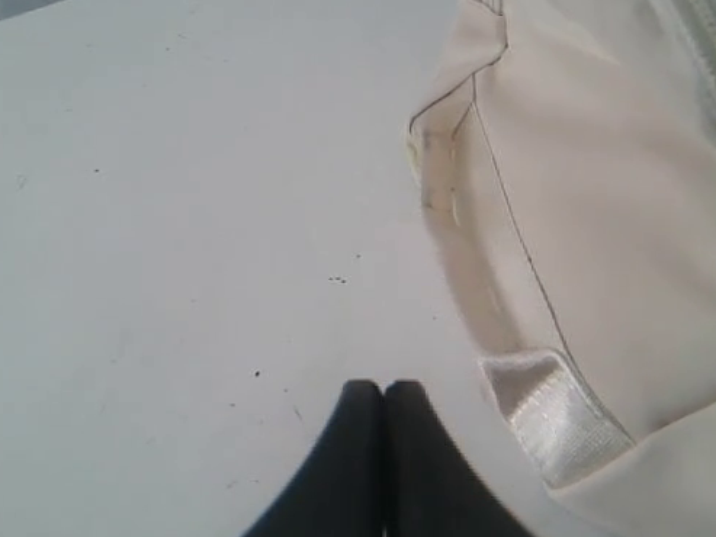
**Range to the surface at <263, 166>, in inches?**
15.7 in

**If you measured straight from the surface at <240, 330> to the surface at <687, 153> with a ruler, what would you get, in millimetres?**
193 mm

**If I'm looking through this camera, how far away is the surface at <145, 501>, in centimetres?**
27.3 cm

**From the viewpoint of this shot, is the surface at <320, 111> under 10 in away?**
Nope

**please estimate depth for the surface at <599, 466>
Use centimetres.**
21.0 cm

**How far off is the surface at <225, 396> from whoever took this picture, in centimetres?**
29.5 cm

